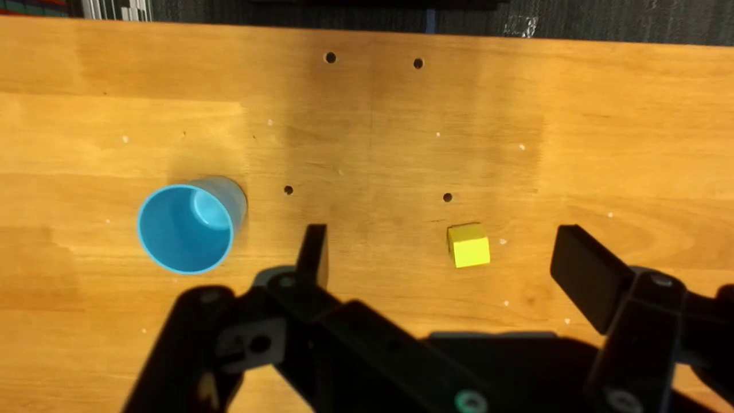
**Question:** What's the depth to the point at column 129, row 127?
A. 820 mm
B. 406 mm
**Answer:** B. 406 mm

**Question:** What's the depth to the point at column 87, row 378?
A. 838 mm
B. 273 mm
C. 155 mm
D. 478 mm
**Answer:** D. 478 mm

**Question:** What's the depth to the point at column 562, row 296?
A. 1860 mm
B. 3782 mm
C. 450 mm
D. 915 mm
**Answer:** C. 450 mm

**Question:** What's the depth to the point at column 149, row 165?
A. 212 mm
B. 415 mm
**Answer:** B. 415 mm

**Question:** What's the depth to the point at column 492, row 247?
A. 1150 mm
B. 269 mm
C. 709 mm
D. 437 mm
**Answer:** D. 437 mm

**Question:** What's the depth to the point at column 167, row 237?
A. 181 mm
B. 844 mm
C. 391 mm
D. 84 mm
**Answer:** C. 391 mm

